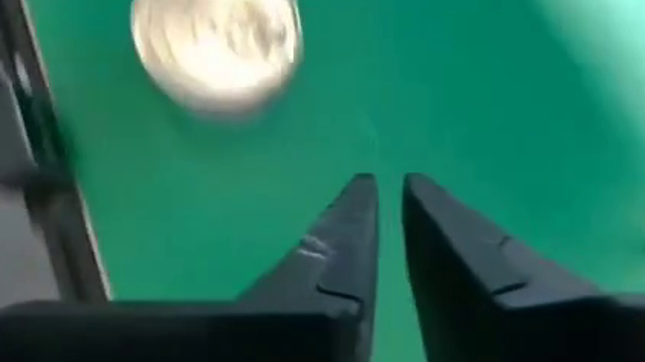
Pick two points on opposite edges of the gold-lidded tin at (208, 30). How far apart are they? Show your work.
Physical size ≈ 9.4 cm
Edge pixels: (132, 30), (300, 30)
Apparent size = 300 - 132 = 168 px
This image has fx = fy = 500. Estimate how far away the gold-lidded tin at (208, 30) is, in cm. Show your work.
Depth = focal length × physical size / apparent size = 500 × 9.4 / 168 = 28.0 cm
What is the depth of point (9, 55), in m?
0.289
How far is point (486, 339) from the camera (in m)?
0.061
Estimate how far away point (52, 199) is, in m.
0.264
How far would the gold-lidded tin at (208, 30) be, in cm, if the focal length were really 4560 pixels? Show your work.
Depth = focal length × physical size / apparent size = 4560 × 9.4 / 168 = 255.1 cm
